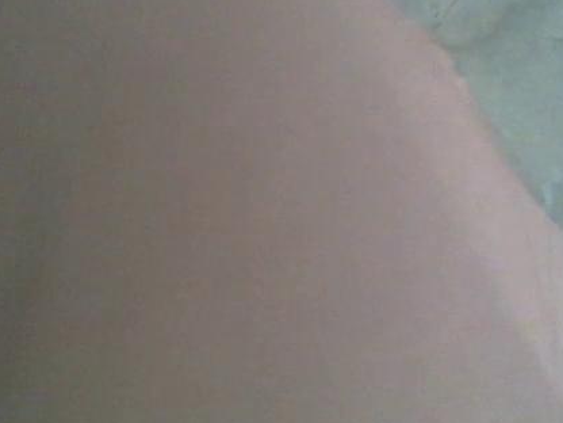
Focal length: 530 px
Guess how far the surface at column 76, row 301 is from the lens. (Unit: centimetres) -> 12.1
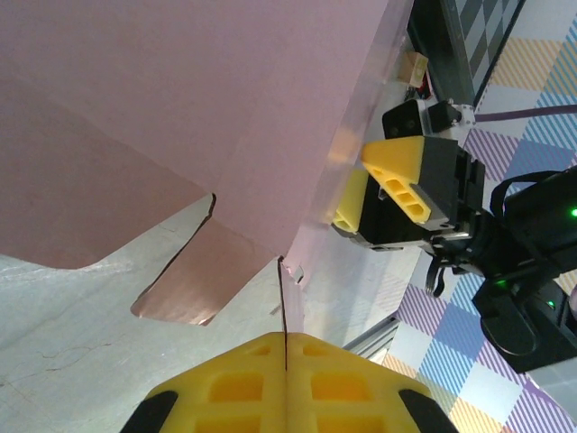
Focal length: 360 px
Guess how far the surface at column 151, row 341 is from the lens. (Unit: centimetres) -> 23.2
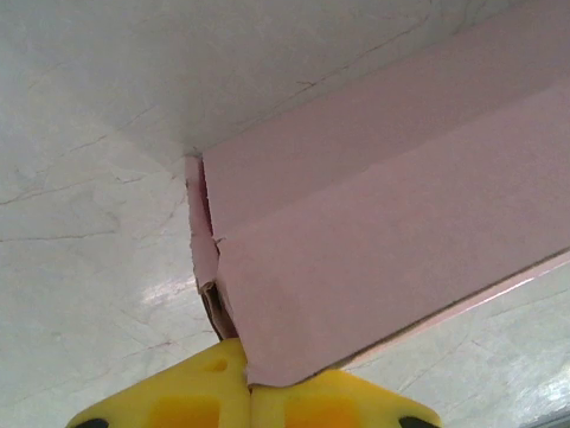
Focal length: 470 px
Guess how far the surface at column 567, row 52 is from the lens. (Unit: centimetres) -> 14.9
